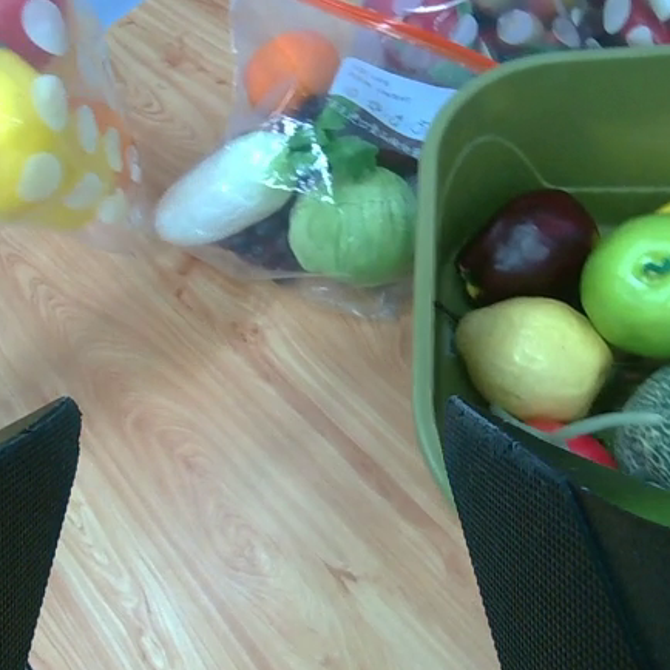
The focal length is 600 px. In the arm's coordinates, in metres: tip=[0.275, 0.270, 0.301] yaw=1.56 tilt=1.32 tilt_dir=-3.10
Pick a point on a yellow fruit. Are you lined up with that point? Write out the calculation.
Yellow fruit: at (2, 111)
Where the gripper would land if it went straight down: (346, 550)
Offset right in the picture ≈ -0.140 m
Offset up in the picture ≈ 0.181 m
Picture right, in the arm's axes = (cos(yaw), sin(yaw)) = (cos(1.56), sin(1.56)) = (0.011, 1.000)
Picture up, in the arm's axes = (-sin(yaw), cos(yaw)) = (-1.000, 0.011)
Move = offset right * picture right + offset up * picture up = -0.140 * (0.011, 1.000) + 0.181 * (-1.000, 0.011) = (-0.183, -0.138) m
New position = tip + move = (0.275, 0.270) + (-0.183, -0.138) = (0.092, 0.132) m
Distance to move = sqrt((-0.183)^2 + (-0.138)^2) = 0.229 m
Lined up (within 0.02 m)? 0.229 >= 0.02, so no
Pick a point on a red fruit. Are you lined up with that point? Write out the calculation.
Red fruit: at (13, 8)
Where the gripper would land if it went straight down: (346, 550)
Offset right in the picture ≈ -0.136 m
Offset up in the picture ≈ 0.236 m
Picture right, in the arm's axes = (cos(yaw), sin(yaw)) = (cos(1.56), sin(1.56)) = (0.011, 1.000)
Picture up, in the arm's axes = (-sin(yaw), cos(yaw)) = (-1.000, 0.011)
Move = offset right * picture right + offset up * picture up = -0.136 * (0.011, 1.000) + 0.236 * (-1.000, 0.011) = (-0.237, -0.133) m
New position = tip + move = (0.275, 0.270) + (-0.237, -0.133) = (0.038, 0.137) m
Distance to move = sqrt((-0.237)^2 + (-0.133)^2) = 0.272 m
Lined up (within 0.02 m)? 0.272 >= 0.02, so no
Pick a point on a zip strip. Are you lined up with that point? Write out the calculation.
Zip strip: at (355, 14)
Where the gripper would land if it went straight down: (346, 550)
Offset right in the picture ≈ 0.038 m
Offset up in the picture ≈ 0.360 m
Picture right, in the arm's axes = (cos(yaw), sin(yaw)) = (cos(1.56), sin(1.56)) = (0.011, 1.000)
Picture up, in the arm's axes = (-sin(yaw), cos(yaw)) = (-1.000, 0.011)
Move = offset right * picture right + offset up * picture up = 0.038 * (0.011, 1.000) + 0.360 * (-1.000, 0.011) = (-0.360, 0.042) m
New position = tip + move = (0.275, 0.270) + (-0.360, 0.042) = (-0.085, 0.312) m
Distance to move = sqrt((-0.360)^2 + 0.042^2) = 0.362 m
Lined up (within 0.02 m)? 0.362 >= 0.02, so no
